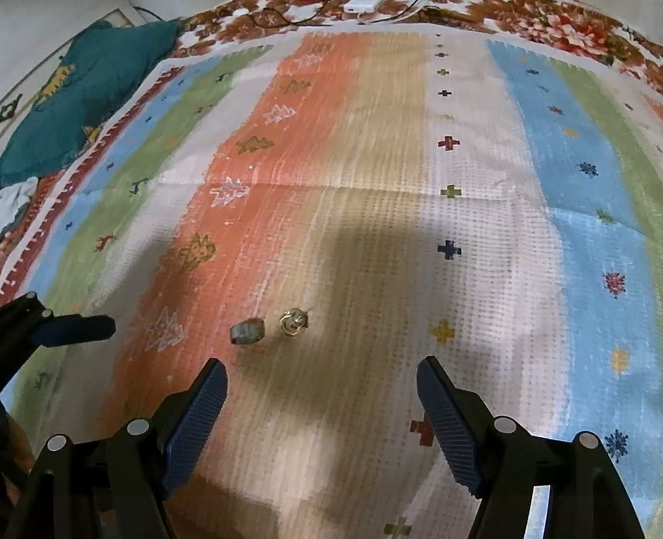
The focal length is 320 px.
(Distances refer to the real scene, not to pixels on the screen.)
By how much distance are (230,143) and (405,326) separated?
0.266m

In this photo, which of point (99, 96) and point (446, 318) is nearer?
point (446, 318)

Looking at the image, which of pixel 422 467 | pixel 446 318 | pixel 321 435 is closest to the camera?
pixel 422 467

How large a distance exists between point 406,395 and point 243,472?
0.105 m

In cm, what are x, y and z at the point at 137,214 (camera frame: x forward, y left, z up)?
(28.6, 20.7, 6.2)

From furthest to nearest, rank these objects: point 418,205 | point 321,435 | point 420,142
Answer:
1. point 420,142
2. point 418,205
3. point 321,435

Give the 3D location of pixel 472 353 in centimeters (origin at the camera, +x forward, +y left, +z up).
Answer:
(16.4, -8.2, -4.8)

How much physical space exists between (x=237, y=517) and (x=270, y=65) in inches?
21.47

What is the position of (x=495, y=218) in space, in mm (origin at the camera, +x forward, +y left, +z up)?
(206, -120, 38)

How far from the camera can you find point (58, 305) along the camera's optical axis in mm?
246

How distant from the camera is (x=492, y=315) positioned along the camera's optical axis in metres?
0.173

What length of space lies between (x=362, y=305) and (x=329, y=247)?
0.166 feet

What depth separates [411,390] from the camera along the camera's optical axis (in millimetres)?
161

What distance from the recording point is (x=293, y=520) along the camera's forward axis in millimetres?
131

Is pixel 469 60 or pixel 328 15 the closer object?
pixel 469 60

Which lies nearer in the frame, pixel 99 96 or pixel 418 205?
pixel 418 205

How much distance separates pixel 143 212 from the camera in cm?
28.4

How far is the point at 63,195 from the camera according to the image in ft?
1.237

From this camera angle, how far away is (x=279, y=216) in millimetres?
243

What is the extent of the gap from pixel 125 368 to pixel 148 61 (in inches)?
29.89

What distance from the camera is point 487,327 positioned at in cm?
17.0

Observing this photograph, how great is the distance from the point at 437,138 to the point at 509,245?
127mm

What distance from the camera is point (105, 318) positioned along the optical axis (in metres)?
0.157
